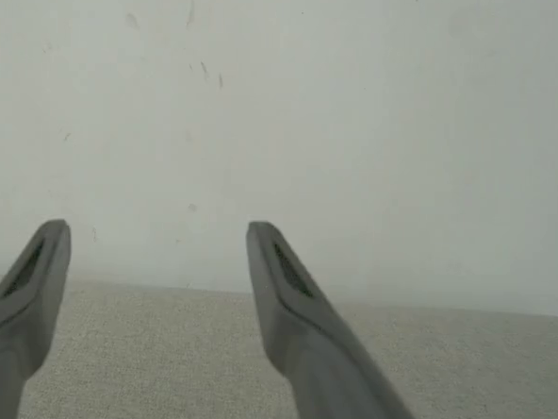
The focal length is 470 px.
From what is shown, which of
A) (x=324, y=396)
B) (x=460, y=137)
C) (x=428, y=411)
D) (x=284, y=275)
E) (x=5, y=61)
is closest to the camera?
(x=324, y=396)

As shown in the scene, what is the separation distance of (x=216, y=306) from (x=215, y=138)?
0.192 metres

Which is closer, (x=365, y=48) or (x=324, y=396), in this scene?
(x=324, y=396)

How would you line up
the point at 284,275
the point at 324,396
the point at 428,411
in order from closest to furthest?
the point at 324,396, the point at 284,275, the point at 428,411

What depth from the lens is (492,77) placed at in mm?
519

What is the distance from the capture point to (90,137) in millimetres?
506

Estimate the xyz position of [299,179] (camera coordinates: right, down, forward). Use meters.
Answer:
(0.020, -0.034, 0.550)

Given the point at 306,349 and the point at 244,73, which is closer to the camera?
the point at 306,349

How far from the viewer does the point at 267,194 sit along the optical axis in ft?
1.822

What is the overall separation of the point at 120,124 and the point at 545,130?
44.9 cm

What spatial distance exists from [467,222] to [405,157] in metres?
0.108

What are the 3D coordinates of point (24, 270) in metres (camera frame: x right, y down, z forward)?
(-0.050, 0.013, 0.084)

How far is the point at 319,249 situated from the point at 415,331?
0.565ft

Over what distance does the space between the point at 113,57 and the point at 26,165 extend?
0.576 ft

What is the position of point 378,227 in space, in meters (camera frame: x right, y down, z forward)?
(0.109, 0.021, 0.584)

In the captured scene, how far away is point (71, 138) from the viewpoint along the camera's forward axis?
503 millimetres

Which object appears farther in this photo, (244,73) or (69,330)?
(244,73)

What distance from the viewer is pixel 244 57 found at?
48.8cm

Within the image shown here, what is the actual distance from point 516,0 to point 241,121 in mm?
286

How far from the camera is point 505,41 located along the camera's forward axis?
0.506 meters

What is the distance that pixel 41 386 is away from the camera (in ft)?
0.971

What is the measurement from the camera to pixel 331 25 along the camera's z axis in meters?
0.485

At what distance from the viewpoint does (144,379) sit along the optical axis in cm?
32.1
